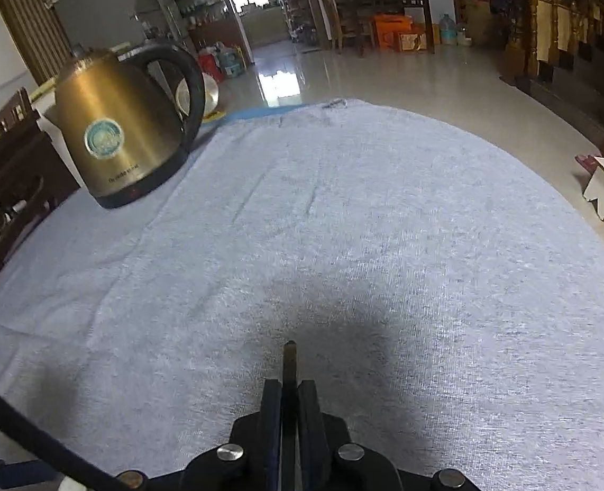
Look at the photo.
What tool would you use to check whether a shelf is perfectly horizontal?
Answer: A spirit level
Please identify which of the surface at (x=109, y=219) and the surface at (x=338, y=262) is nearest the camera.
Answer: the surface at (x=338, y=262)
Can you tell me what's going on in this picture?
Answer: A dark gripper reaches over a cloth-covered table with a kettle near its edge, in a room with a shiny floor and furniture in the background.
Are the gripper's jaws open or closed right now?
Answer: The gripper looks closed, with its jaws held together.
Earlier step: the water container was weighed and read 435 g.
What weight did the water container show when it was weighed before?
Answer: It read 435 g.
Which is at less depth: the surface at (x=263, y=178) or the surface at (x=373, y=244)?
Answer: the surface at (x=373, y=244)
So is the surface at (x=473, y=399) further from the camera than 10 inches, would you say?
Answer: no
Need depth of the brass electric kettle @ (x=121, y=137) from the camera. (Unit: inches)
Answer: 13.3 inches
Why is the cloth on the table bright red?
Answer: The cloth isn't red; it's a pale greyish blue.
